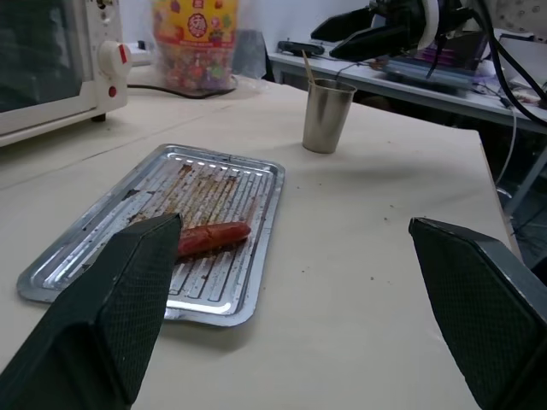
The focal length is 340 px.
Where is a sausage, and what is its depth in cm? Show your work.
Pixel: (214, 238)
Opposite edges: (210, 226), (216, 248)
Size in pixels = sqrt((216 - 210)**2 + (248 - 226)**2) = 23 px
Actual size ~ 1.6 cm
Depth = focal length * actual size / size in pixels = 340 * 1.6 / 23 = 23.7 cm
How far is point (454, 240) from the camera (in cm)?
8.0
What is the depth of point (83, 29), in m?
0.352
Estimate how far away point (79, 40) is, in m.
0.353
